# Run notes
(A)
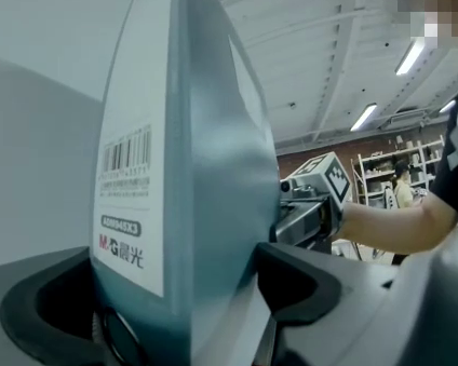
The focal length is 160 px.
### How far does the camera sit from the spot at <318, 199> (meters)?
0.23 m.

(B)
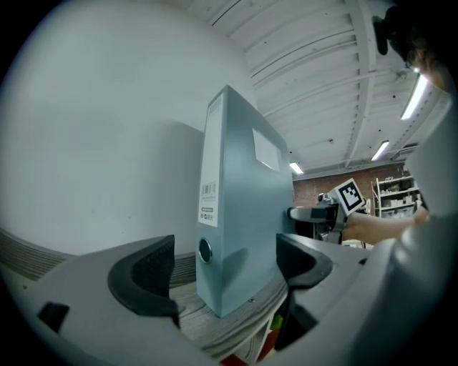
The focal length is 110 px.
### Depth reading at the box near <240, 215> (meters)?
0.12 m.

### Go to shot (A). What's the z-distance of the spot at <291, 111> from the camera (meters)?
3.11 m.

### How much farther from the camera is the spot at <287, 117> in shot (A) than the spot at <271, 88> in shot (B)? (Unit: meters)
2.13 m.

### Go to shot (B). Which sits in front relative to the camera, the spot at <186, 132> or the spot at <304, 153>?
The spot at <186, 132>.

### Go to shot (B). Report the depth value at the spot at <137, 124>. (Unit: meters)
0.15 m.

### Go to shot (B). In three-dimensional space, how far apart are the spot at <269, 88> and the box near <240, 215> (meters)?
1.82 m.

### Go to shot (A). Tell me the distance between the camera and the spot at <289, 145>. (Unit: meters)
5.00 m.

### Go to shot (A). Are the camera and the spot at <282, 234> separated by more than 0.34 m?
No.

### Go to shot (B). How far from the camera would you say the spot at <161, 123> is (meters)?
0.19 m.

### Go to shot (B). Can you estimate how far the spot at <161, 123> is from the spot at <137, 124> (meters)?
0.05 m.

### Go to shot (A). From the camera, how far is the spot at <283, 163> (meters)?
5.31 m.

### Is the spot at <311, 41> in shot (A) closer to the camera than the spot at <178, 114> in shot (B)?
No.

